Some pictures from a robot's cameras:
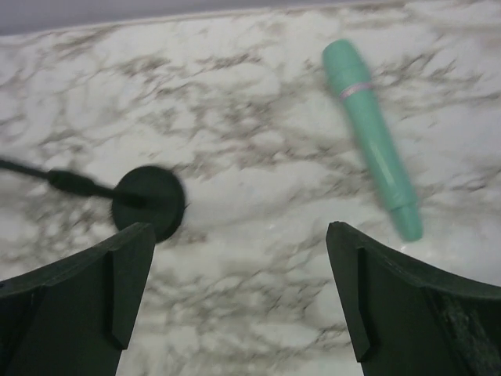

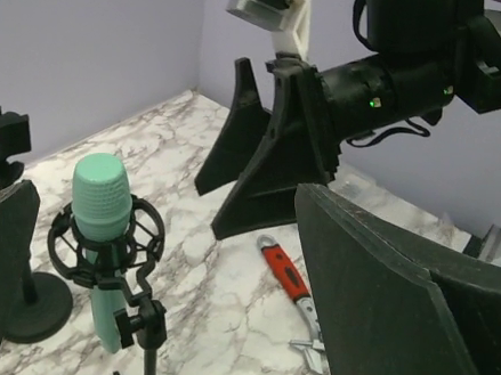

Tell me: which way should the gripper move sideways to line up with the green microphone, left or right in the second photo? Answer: left
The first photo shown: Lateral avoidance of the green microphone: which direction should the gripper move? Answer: left
